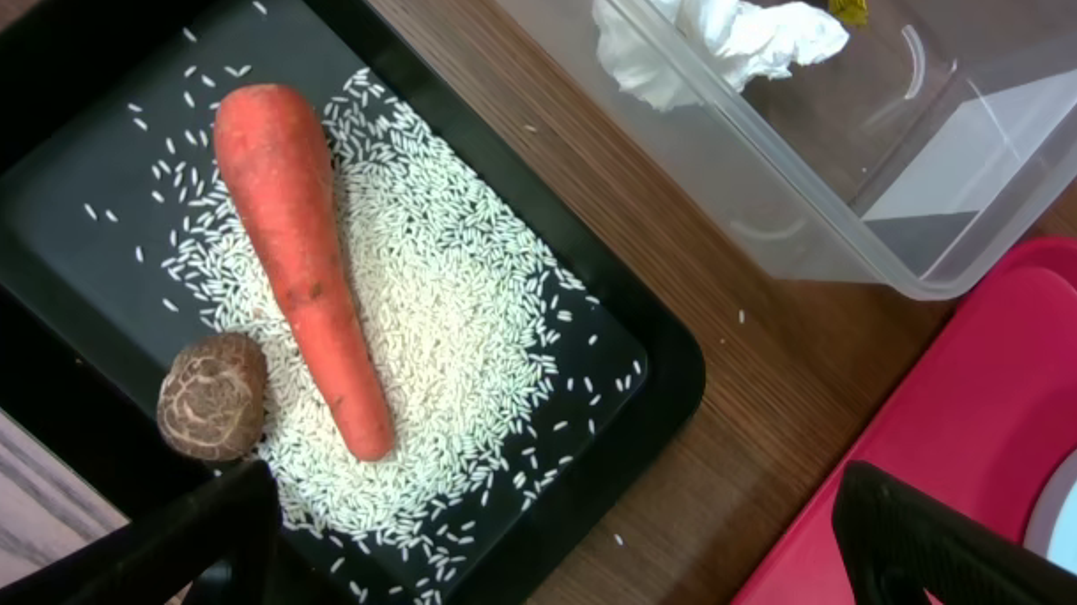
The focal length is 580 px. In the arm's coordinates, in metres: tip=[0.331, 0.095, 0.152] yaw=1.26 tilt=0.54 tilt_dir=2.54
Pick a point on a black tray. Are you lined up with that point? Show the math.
Black tray: pixel (91, 48)
Where the gripper would land: (498, 385)
Error right in the image ~ -0.159 m
Error up in the image ~ 0.132 m
Image right, in the arm's axes = (cos(yaw), sin(yaw)) = (cos(1.26), sin(1.26)) = (0.306, 0.952)
Image up, in the arm's axes = (-sin(yaw), cos(yaw)) = (-0.952, 0.306)
Move = error right * image right + error up * image up = -0.159 * (0.306, 0.952) + 0.132 * (-0.952, 0.306) = (-0.174, -0.111) m
New position = tip + move = (0.331, 0.095) + (-0.174, -0.111) = (0.157, -0.016) m
Distance to move = sqrt((-0.174)**2 + (-0.111)**2) = 0.206 m
Lined up (within 0.02 m)? 0.206 >= 0.02, so no
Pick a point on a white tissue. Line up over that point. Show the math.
White tissue: pixel (747, 38)
Where the gripper would land: (498, 385)
Error right in the image ~ 0.098 m
Error up in the image ~ 0.146 m
Image right, in the arm's axes = (cos(yaw), sin(yaw)) = (cos(1.26), sin(1.26)) = (0.306, 0.952)
Image up, in the arm's axes = (-sin(yaw), cos(yaw)) = (-0.952, 0.306)
Move = error right * image right + error up * image up = 0.098 * (0.306, 0.952) + 0.146 * (-0.952, 0.306) = (-0.109, 0.138) m
New position = tip + move = (0.331, 0.095) + (-0.109, 0.138) = (0.222, 0.233) m
Distance to move = sqrt((-0.109)**2 + 0.138**2) = 0.176 m
Lined up already (within 0.02 m)? 0.176 >= 0.02, so no
